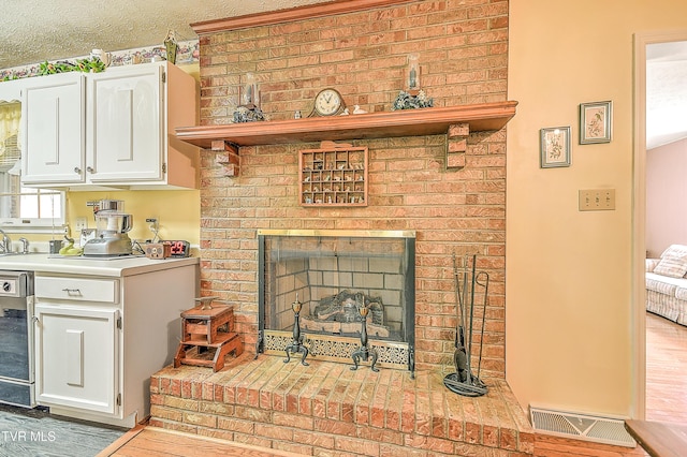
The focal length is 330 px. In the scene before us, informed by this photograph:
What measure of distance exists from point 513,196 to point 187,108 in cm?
215

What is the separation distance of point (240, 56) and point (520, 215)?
2.02 m

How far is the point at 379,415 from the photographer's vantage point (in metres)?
1.54

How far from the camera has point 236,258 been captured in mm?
2219

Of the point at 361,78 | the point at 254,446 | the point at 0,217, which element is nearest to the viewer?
the point at 254,446

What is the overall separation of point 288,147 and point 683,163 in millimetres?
6162

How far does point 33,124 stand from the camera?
2.24 m

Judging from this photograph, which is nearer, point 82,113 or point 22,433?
point 22,433

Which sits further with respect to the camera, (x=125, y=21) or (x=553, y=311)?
(x=125, y=21)

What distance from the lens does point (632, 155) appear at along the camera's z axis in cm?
173

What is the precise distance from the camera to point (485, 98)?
1.85 meters

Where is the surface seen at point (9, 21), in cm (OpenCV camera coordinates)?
(-225, -139, 222)

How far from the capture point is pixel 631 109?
1.74 meters

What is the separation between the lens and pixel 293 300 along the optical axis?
83.9 inches

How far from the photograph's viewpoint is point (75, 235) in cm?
262

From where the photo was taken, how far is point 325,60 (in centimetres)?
206

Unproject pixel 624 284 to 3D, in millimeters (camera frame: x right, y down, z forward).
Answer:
(1496, 300, 1754)

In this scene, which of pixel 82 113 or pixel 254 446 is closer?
pixel 254 446

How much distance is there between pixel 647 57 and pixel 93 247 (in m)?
3.51

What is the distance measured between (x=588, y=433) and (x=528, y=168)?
144cm

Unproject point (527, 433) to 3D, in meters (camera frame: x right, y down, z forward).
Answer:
(0.78, 0.87, 1.39)

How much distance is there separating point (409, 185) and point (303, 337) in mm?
1147

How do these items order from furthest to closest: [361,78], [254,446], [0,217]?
[0,217] → [361,78] → [254,446]
